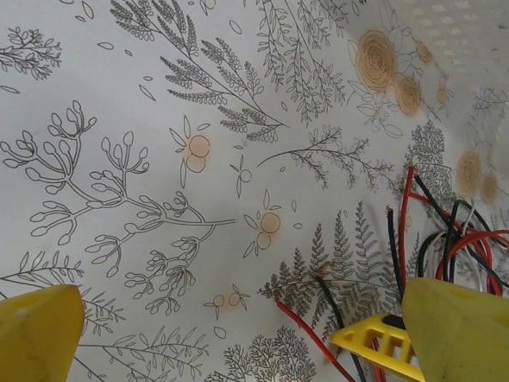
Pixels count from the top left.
(1) is the gripper right of the white perforated plastic basket near column 454, row 8
Solution: No.
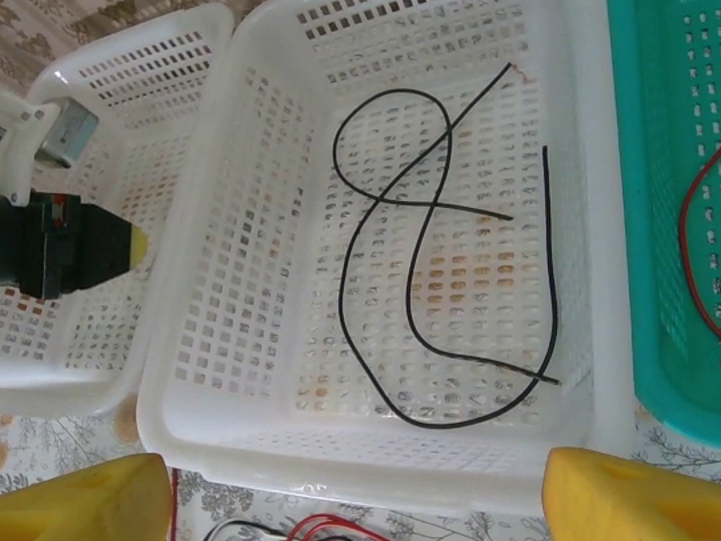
(2) is the gripper right of the white basket near column 259, row 399
Solution: Yes.
